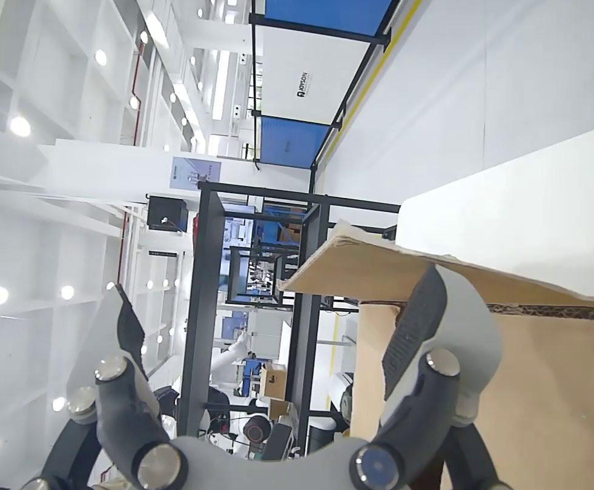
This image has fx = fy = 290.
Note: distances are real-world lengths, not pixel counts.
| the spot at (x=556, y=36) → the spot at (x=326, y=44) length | 198.9 centimetres. |
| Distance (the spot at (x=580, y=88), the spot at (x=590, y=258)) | 97.4 centimetres. |
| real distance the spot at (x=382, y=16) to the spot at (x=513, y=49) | 152.3 centimetres. |
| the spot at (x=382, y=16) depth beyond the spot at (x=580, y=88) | 140.8 centimetres. |
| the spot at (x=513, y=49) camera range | 114.2 centimetres. |
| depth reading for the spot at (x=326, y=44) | 253.8 centimetres. |
